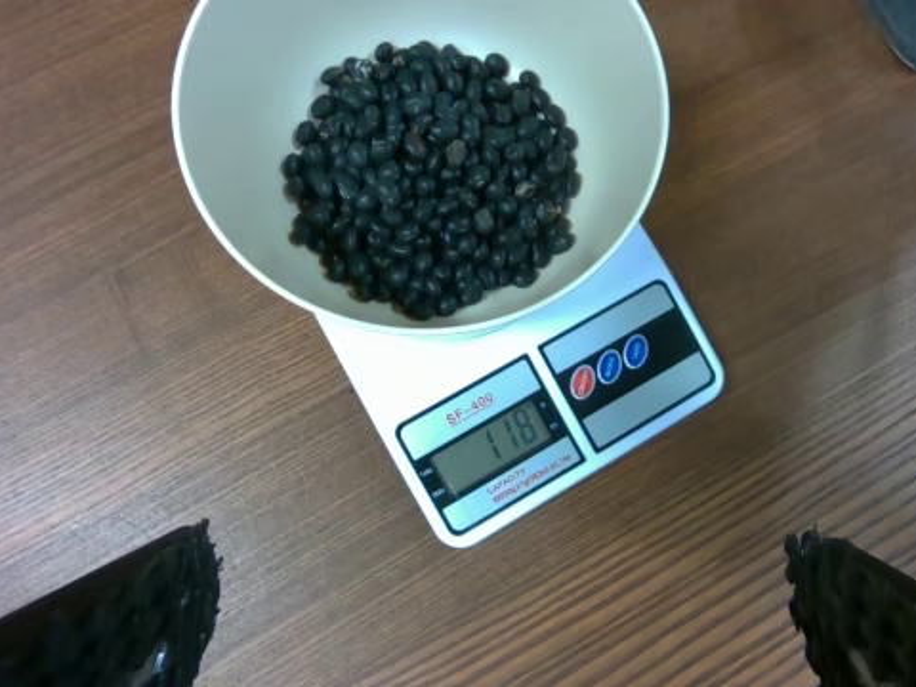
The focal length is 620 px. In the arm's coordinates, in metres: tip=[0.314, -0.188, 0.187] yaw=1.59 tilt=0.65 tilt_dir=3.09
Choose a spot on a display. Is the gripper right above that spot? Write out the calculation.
Display: at (481, 455)
Where the gripper would land: (494, 497)
Gap right in the picture ≈ -0.006 m
Gap up in the picture ≈ 0.019 m
Picture right, in the arm's axes = (cos(yaw), sin(yaw)) = (cos(1.59), sin(1.59)) = (-0.019, 1.000)
Picture up, in the arm's axes = (-sin(yaw), cos(yaw)) = (-1.000, -0.019)
Move = gap right * picture right + gap up * picture up = -0.006 * (-0.019, 1.000) + 0.019 * (-1.000, -0.019) = (-0.019, -0.006) m
New position = tip + move = (0.314, -0.188) + (-0.019, -0.006) = (0.295, -0.194) m
Distance to move = sqrt((-0.019)^2 + (-0.006)^2) = 0.01992 m
Lined up (within 0.02 m)? 0.01992 < 0.02, so yes
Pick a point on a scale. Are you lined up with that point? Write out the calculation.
Scale: at (510, 409)
Where the gripper would land: (494, 497)
Gap right in the picture ≈ 0.007 m
Gap up in the picture ≈ 0.039 m
Picture right, in the arm's axes = (cos(yaw), sin(yaw)) = (cos(1.59), sin(1.59)) = (-0.019, 1.000)
Picture up, in the arm's axes = (-sin(yaw), cos(yaw)) = (-1.000, -0.019)
Move = gap right * picture right + gap up * picture up = 0.007 * (-0.019, 1.000) + 0.039 * (-1.000, -0.019) = (-0.039, 0.006) m
New position = tip + move = (0.314, -0.188) + (-0.039, 0.006) = (0.275, -0.182) m
Distance to move = sqrt((-0.039)^2 + 0.006^2) = 0.039 m
Lined up (within 0.02 m)? 0.039 >= 0.02, so no
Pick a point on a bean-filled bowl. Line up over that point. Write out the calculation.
Bean-filled bowl: at (422, 140)
Where the gripper would land: (494, 497)
Gap right in the picture ≈ -0.033 m
Gap up in the picture ≈ 0.147 m
Picture right, in the arm's axes = (cos(yaw), sin(yaw)) = (cos(1.59), sin(1.59)) = (-0.019, 1.000)
Picture up, in the arm's axes = (-sin(yaw), cos(yaw)) = (-1.000, -0.019)
Move = gap right * picture right + gap up * picture up = -0.033 * (-0.019, 1.000) + 0.147 * (-1.000, -0.019) = (-0.146, -0.036) m
New position = tip + move = (0.314, -0.188) + (-0.146, -0.036) = (0.168, -0.224) m
Distance to move = sqrt((-0.146)^2 + (-0.036)^2) = 0.150 m
Already lined up (within 0.02 m)? 0.150 >= 0.02, so no
